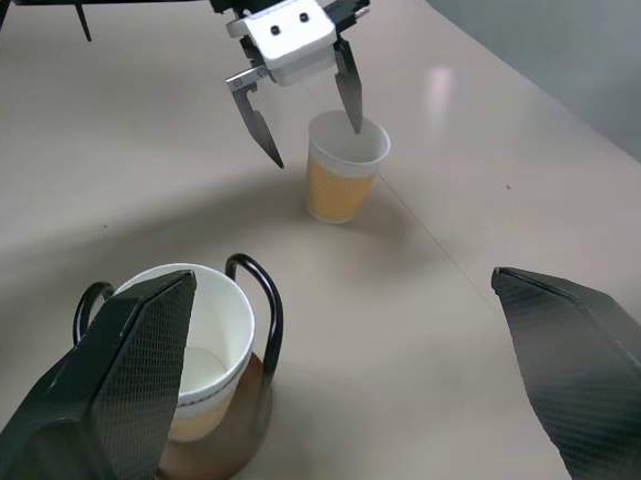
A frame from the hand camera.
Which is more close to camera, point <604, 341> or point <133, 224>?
Point <604, 341>
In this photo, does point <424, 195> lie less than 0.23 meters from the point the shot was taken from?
No
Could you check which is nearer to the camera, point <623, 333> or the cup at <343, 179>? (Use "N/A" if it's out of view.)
Point <623, 333>
